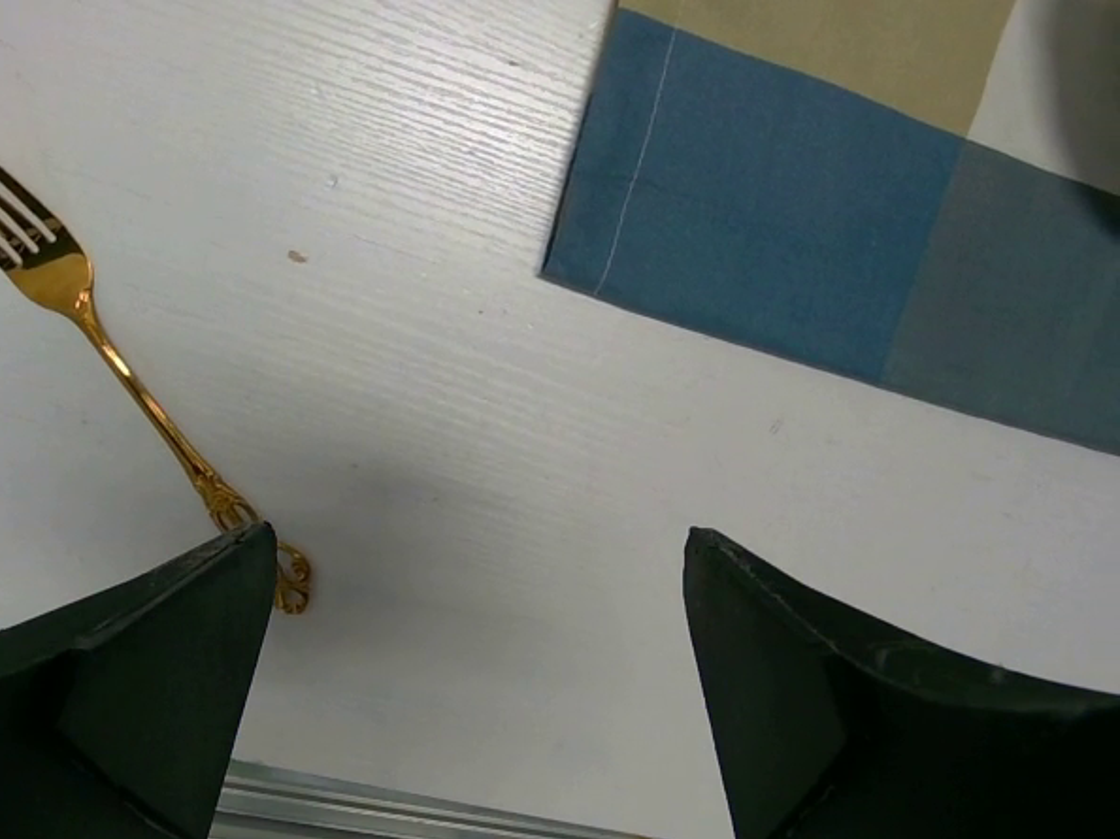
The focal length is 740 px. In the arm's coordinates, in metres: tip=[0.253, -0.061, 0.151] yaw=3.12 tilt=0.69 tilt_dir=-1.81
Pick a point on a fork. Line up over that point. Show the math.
Fork: pixel (46, 263)
Going straight down, the gripper lands at: (426, 425)
Error right in the image: about -0.130 m
Error up in the image: about 0.061 m
Image right, in the arm's axes = (cos(yaw), sin(yaw)) = (cos(3.12), sin(3.12)) = (-1.000, 0.022)
Image up, in the arm's axes = (-sin(yaw), cos(yaw)) = (-0.022, -1.000)
Move = error right * image right + error up * image up = -0.130 * (-1.000, 0.022) + 0.061 * (-0.022, -1.000) = (0.129, -0.064) m
Goal = tip + move = (0.253, -0.061) + (0.129, -0.064) = (0.382, -0.125) m
Length of the move = sqrt(0.129^2 + (-0.064)^2) = 0.144 m
Already lined up (within 0.02 m)? 0.144 >= 0.02, so no
